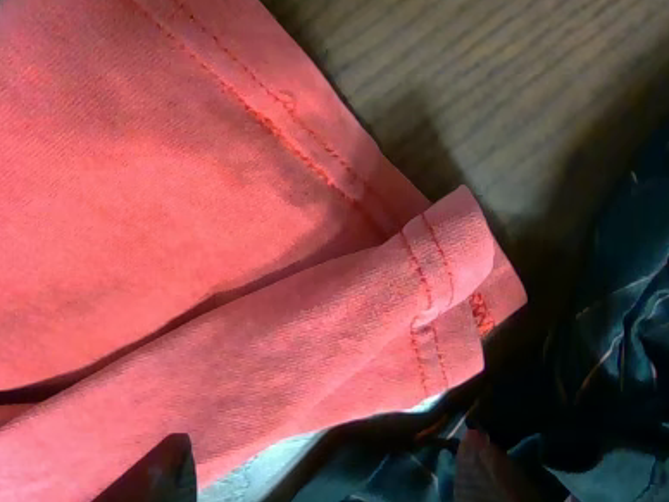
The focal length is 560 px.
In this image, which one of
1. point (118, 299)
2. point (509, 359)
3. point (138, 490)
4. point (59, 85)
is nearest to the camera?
point (138, 490)

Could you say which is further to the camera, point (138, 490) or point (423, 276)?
point (423, 276)

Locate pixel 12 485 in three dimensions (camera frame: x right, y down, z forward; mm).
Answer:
(-95, 69, 159)

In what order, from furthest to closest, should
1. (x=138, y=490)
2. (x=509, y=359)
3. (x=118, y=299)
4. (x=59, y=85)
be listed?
1. (x=509, y=359)
2. (x=118, y=299)
3. (x=59, y=85)
4. (x=138, y=490)

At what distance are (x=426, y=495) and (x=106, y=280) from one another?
12.4 cm

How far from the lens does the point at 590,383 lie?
0.491ft

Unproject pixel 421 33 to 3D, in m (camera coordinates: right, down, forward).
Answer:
(0.022, -0.055, 0.145)

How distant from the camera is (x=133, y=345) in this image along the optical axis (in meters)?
0.155

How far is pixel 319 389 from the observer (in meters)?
0.147

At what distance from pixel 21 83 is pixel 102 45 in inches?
0.79

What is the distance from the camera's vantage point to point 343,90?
148 millimetres

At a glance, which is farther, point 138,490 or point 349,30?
point 349,30

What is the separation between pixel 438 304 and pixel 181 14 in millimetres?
92

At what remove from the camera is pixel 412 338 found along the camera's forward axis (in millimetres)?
153

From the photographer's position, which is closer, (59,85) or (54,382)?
(59,85)

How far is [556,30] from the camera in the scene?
5.84 inches

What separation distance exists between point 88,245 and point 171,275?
0.072 ft

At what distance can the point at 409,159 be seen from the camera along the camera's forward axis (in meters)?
0.157

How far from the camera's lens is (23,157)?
131 mm

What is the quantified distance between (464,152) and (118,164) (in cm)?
9.2

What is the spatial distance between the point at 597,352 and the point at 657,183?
4.5 centimetres

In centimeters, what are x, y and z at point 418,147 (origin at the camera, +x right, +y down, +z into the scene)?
(2.3, -2.8, 15.6)

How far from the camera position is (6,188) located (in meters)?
0.134
